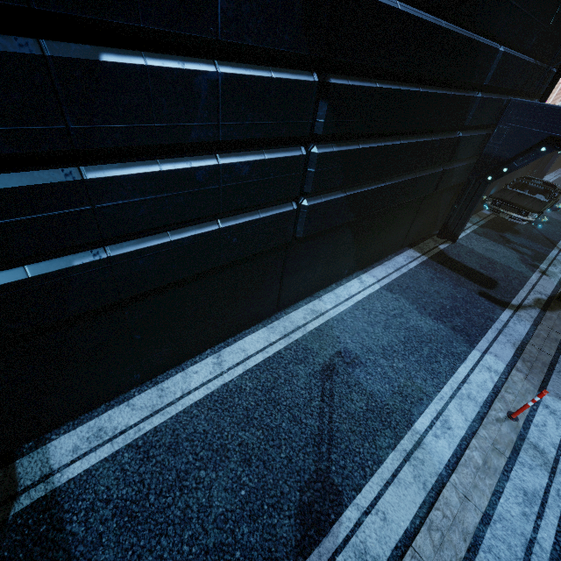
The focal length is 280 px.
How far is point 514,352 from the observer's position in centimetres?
715

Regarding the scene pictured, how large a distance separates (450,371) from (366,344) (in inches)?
75.3

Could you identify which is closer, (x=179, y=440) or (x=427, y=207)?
(x=179, y=440)

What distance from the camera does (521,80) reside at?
335 inches

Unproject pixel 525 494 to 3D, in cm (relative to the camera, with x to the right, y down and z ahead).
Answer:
(405, 354, 463)

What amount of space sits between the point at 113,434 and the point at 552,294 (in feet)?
42.9

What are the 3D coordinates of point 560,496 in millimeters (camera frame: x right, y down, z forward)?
(4672, 3605, 4680)

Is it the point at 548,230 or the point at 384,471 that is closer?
the point at 384,471

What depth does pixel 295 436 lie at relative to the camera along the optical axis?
491cm

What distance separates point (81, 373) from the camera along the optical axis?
4.25 meters

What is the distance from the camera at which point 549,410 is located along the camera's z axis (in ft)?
19.5

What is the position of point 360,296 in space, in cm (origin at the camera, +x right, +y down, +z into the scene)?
(231, 47, 809)

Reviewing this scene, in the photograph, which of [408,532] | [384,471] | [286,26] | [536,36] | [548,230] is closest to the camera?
[286,26]

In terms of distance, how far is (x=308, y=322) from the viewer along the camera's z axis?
23.2 feet

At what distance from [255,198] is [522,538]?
6.47 metres

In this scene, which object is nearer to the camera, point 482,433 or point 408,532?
point 408,532

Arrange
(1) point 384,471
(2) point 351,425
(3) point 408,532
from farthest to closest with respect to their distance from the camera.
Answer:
(2) point 351,425 > (1) point 384,471 > (3) point 408,532

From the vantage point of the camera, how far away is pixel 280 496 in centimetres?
421

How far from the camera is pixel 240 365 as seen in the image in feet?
19.2

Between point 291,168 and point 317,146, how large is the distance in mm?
658

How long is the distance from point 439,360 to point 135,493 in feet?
21.3

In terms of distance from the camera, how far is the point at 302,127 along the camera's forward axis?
13.6 feet

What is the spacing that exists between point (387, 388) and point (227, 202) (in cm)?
488
